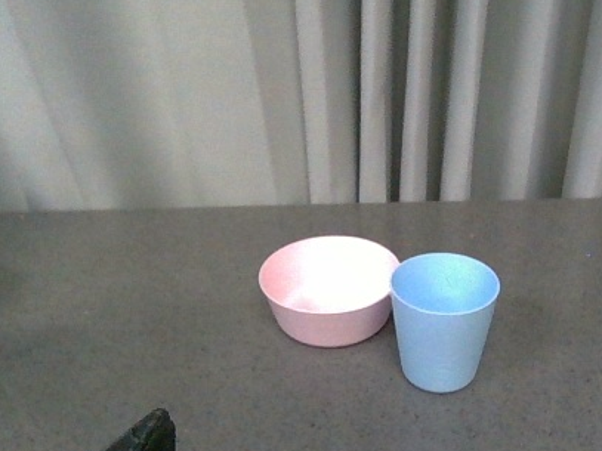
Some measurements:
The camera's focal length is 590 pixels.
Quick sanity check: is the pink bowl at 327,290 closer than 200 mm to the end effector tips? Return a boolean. False
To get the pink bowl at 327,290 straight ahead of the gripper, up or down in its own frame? Down
